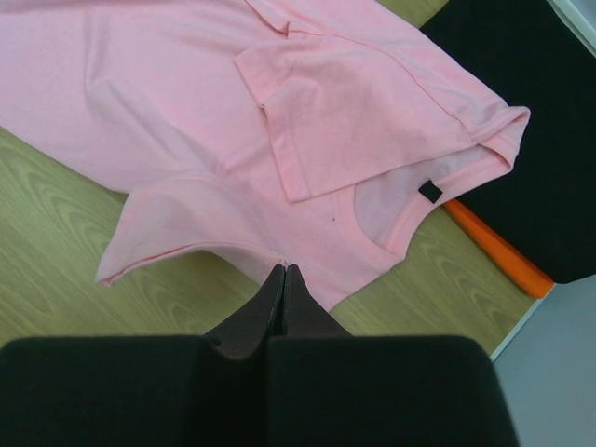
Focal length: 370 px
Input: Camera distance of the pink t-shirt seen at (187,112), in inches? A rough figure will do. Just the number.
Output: 14
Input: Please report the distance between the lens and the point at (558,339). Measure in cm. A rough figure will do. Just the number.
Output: 38
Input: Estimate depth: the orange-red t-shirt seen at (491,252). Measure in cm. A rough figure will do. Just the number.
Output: 38
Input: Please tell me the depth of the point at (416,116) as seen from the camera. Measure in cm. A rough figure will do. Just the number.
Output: 33
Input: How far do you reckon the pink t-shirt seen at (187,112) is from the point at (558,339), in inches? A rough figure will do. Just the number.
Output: 17
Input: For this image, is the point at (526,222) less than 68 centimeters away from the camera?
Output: yes
